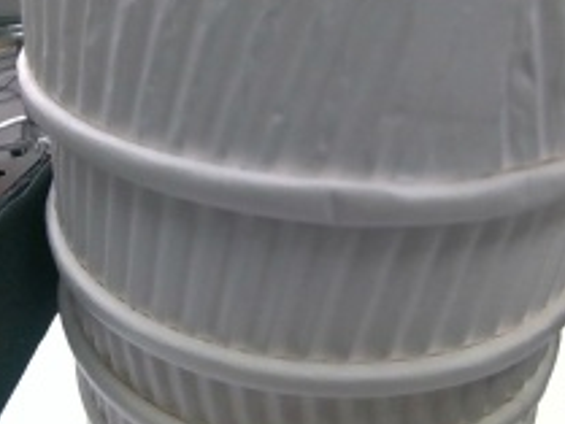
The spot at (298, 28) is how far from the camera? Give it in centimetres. 3.8 cm
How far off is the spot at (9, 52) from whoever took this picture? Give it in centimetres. 257.1 cm
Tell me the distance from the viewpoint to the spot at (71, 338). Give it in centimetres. 6.8 cm
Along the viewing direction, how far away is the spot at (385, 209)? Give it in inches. 1.7 in
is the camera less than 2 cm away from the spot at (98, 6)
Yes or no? no
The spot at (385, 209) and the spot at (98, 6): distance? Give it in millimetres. 26 mm
